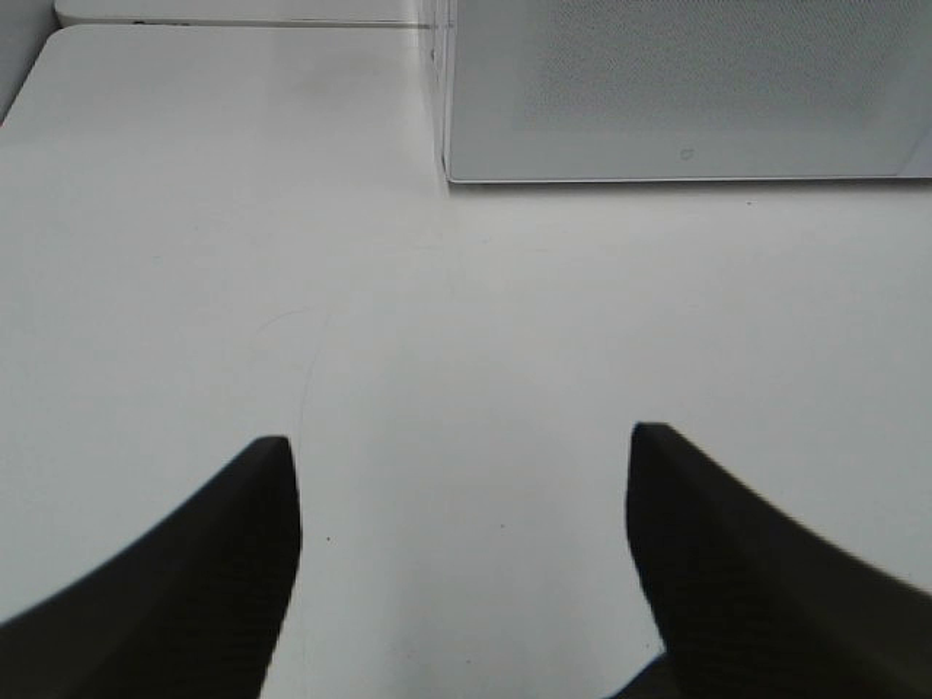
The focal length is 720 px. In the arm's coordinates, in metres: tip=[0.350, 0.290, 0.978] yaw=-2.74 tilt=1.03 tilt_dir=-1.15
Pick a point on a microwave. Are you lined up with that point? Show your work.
Microwave: pixel (555, 91)
Going straight down, the gripper lands: below the picture
Offset right in the picture: about 0.059 m
Offset up in the picture: about 0.351 m
Picture right, in the arm's axes = (cos(yaw), sin(yaw)) = (cos(-2.74), sin(-2.74)) = (-0.920, -0.391)
Picture up, in the arm's axes = (-sin(yaw), cos(yaw)) = (0.391, -0.920)
Move = offset right * picture right + offset up * picture up = 0.059 * (-0.920, -0.391) + 0.351 * (0.391, -0.920) = (0.083, -0.346) m
Target = tip + move = (0.350, 0.290) + (0.083, -0.346) = (0.433, -0.056) m
Length of the move = sqrt(0.083^2 + (-0.346)^2) = 0.356 m
Lined up (within 0.02 m)? 0.356 >= 0.02, so no
